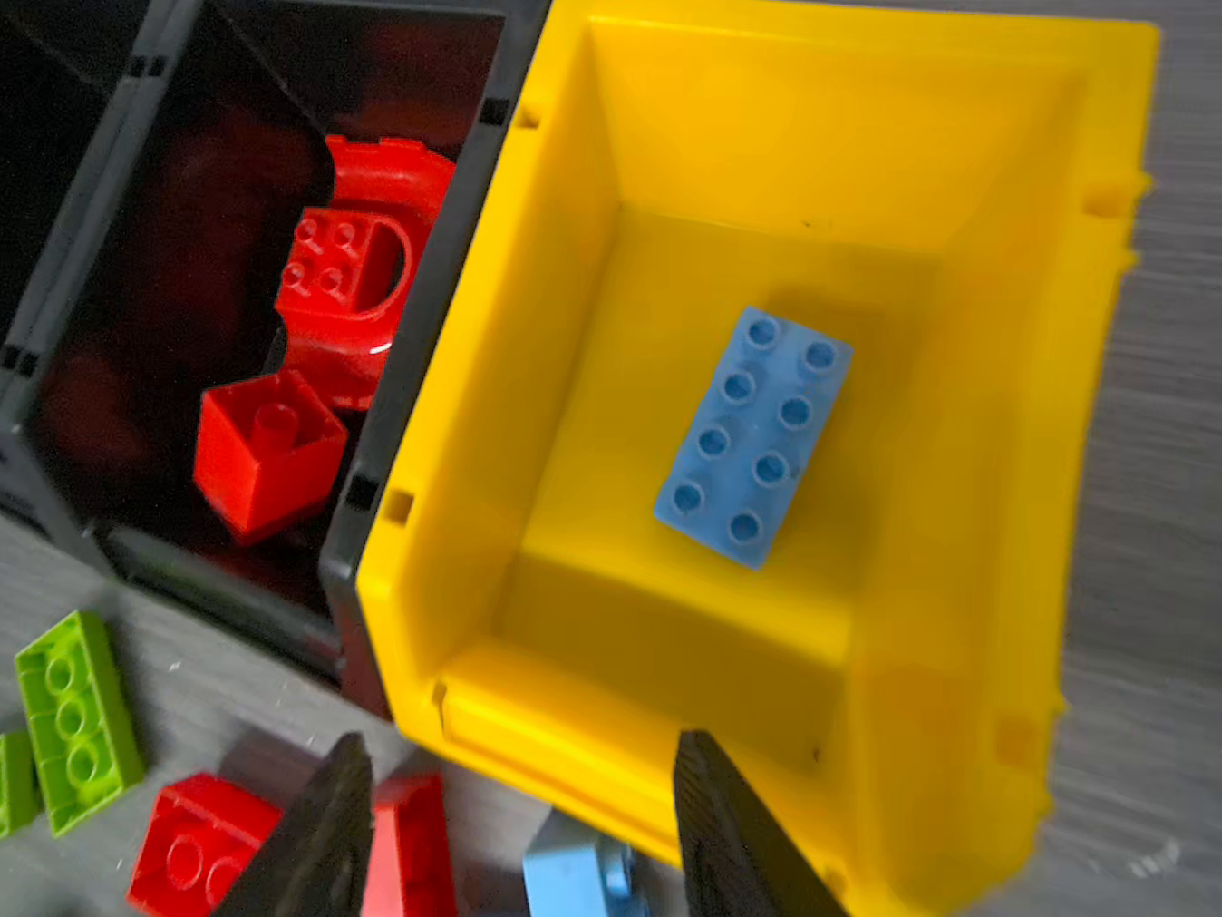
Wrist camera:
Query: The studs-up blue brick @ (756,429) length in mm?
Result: 63 mm
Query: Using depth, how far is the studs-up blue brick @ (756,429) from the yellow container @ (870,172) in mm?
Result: 68 mm
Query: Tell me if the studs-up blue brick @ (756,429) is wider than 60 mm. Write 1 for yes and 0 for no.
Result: 0
